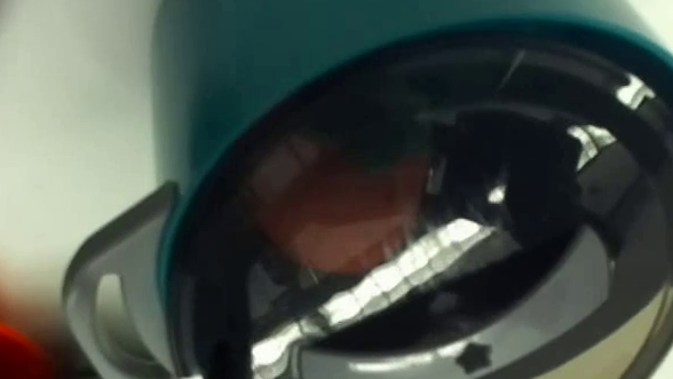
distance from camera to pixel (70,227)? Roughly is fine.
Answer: Approx. 25 cm
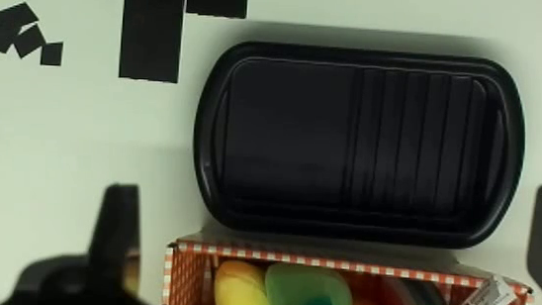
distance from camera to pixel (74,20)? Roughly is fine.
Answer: Approx. 59 cm
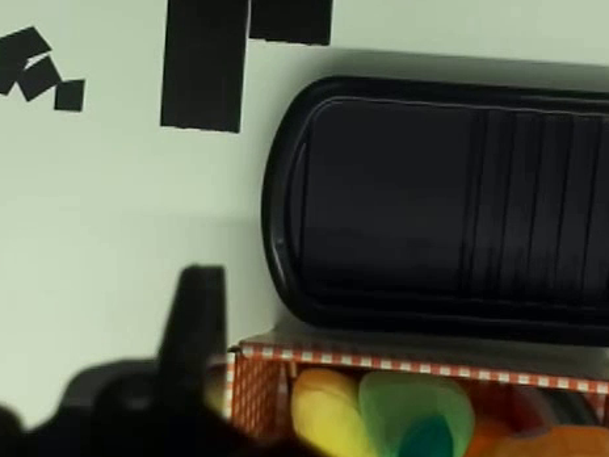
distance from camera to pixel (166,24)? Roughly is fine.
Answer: Approx. 59 cm
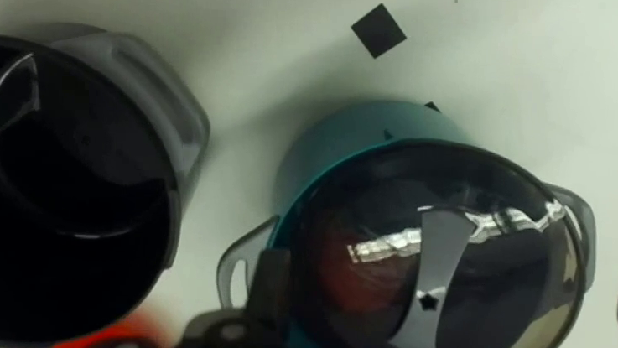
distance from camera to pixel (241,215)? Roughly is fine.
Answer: Approx. 31 cm
